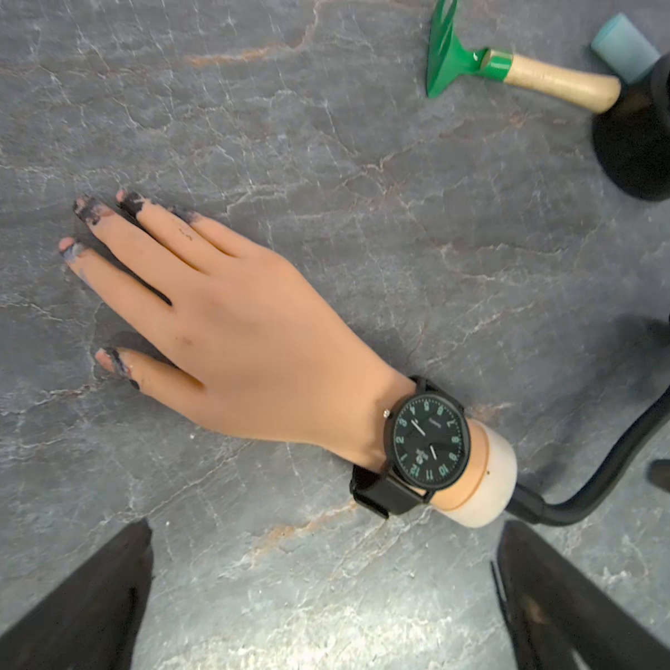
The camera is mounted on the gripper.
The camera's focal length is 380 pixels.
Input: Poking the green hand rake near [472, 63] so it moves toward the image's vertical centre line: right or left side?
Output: Right.
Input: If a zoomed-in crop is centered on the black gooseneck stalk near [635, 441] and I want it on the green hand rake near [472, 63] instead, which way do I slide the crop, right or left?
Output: Left.
